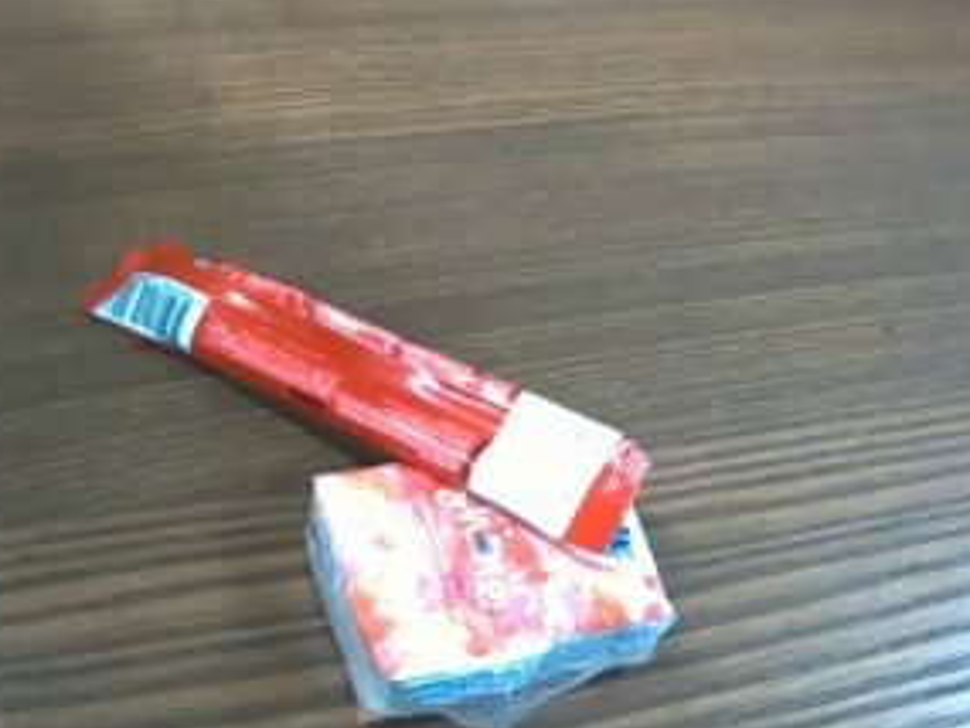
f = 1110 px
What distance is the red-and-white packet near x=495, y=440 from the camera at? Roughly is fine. approx. 25 cm
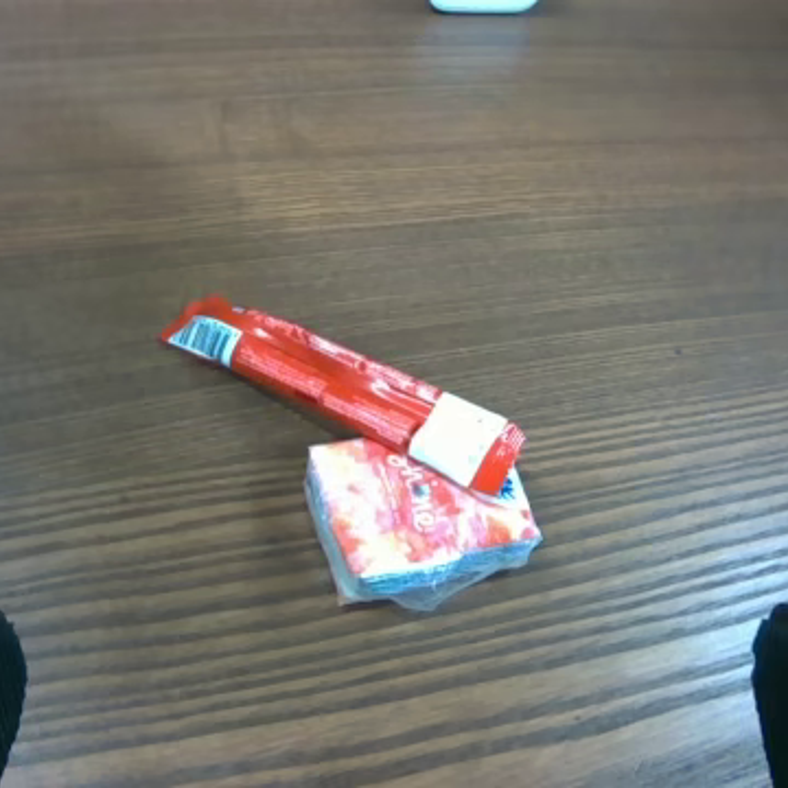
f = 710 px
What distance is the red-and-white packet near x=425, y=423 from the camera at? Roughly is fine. approx. 25 cm
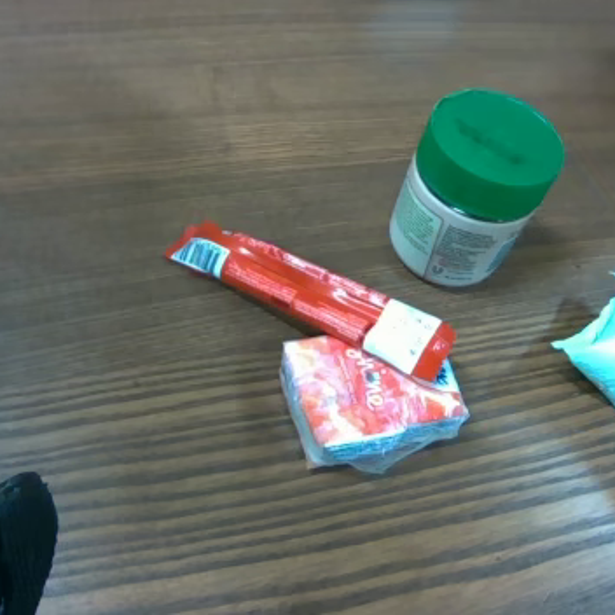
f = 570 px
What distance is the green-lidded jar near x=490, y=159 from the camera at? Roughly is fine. approx. 25 cm
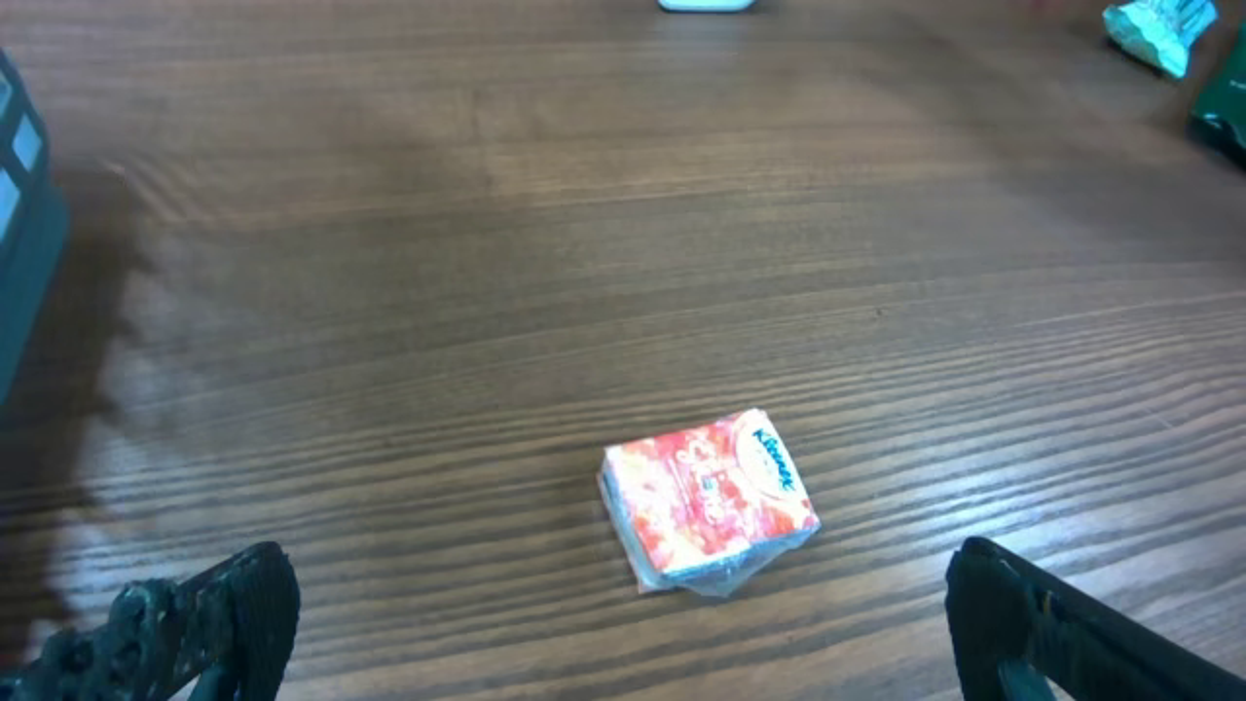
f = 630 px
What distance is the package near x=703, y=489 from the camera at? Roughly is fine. approx. 24 cm
